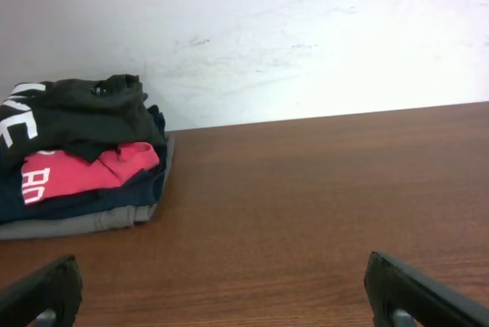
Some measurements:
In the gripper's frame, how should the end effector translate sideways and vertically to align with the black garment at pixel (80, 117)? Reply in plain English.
Shift 187 mm left and 39 mm down.
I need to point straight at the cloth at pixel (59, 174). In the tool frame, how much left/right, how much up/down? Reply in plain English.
It's 202 mm left and 96 mm down in the gripper's frame.
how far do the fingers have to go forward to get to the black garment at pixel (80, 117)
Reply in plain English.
Roughly 296 mm ahead of the tips.
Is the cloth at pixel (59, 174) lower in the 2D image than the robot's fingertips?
No.
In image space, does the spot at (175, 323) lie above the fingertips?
No.
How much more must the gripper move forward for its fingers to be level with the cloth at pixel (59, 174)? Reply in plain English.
245 mm ahead.
